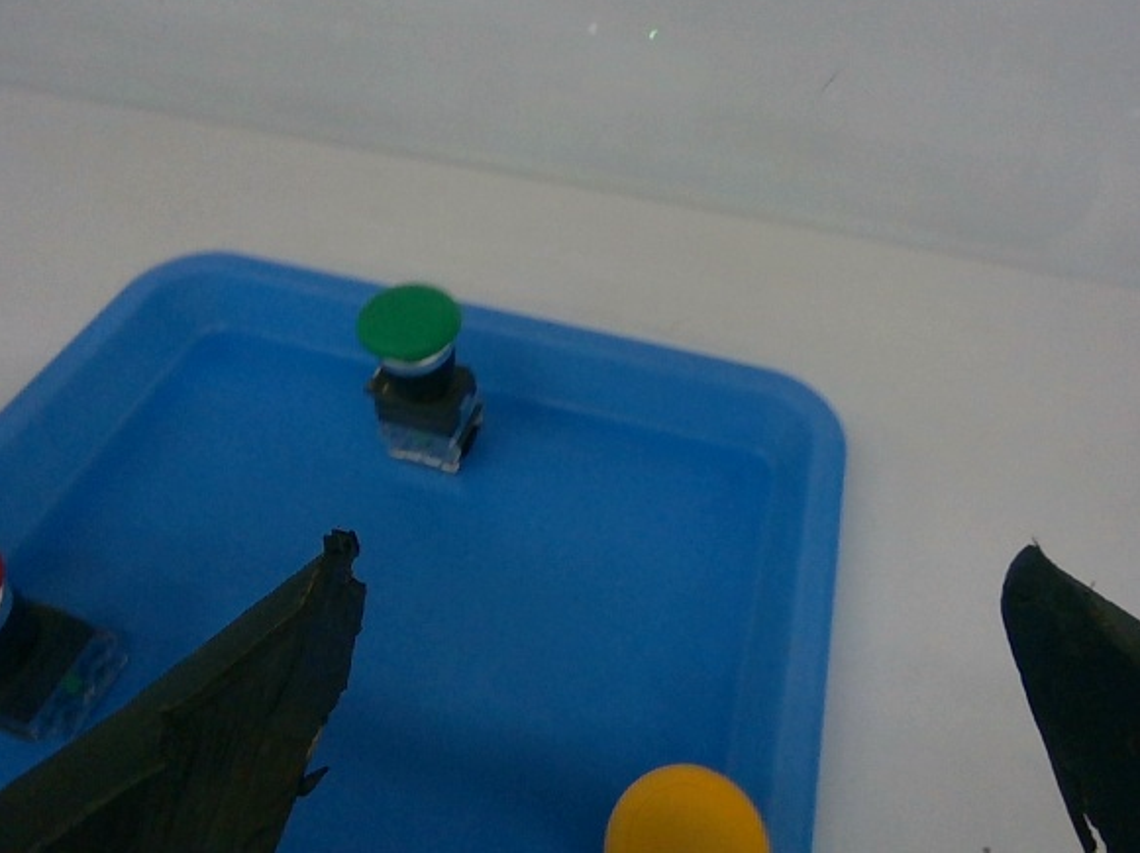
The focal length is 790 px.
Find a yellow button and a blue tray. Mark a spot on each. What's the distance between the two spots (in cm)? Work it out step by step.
Yellow button: pixel (683, 808), depth ~ 18.2 cm
Blue tray: pixel (601, 602), depth ~ 29.3 cm
Difference in the image plane ~ 2.8 cm
Depth difference = 29.3 - 18.2 = 11.1 cm
Total distance = sqrt(difference in the image plane**2 + depth difference**2) = sqrt(2.8**2 + 11.1**2) = 11.4 cm
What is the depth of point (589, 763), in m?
0.26
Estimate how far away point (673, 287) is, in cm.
42.0
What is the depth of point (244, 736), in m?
0.07
